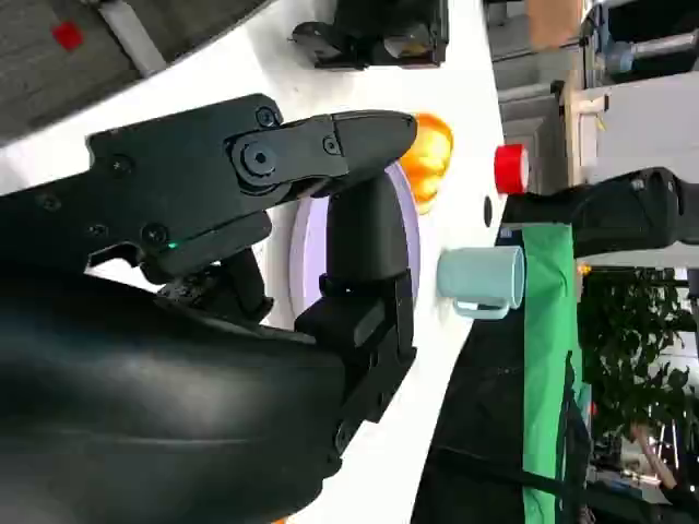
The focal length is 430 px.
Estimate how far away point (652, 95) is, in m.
1.951
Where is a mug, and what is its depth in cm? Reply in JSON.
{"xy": [482, 278], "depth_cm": 52.3}
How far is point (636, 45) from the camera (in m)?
2.187
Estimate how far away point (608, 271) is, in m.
4.137
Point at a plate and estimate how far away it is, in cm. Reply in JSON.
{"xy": [317, 234], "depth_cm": 30.8}
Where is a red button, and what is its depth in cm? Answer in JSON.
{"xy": [510, 169], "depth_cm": 78.7}
